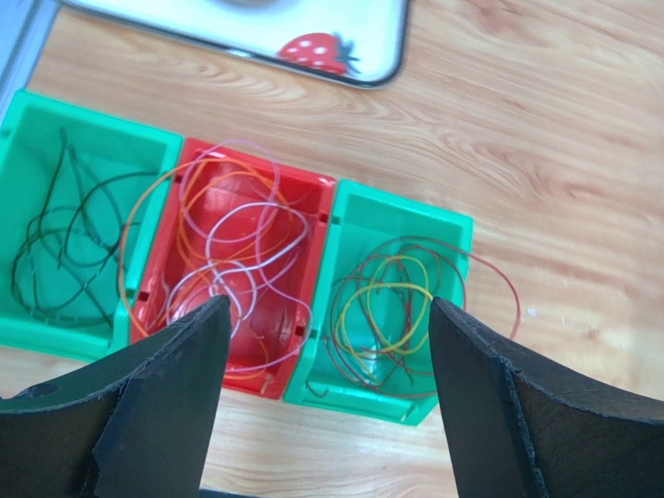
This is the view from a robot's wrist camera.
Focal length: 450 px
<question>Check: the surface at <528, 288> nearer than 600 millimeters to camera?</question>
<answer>yep</answer>
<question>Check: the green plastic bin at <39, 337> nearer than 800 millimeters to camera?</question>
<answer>yep</answer>
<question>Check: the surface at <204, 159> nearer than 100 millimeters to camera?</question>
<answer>nope</answer>
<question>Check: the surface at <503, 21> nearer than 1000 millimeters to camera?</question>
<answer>yep</answer>
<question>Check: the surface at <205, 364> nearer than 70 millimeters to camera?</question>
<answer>nope</answer>
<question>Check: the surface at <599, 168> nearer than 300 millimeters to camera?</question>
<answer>nope</answer>
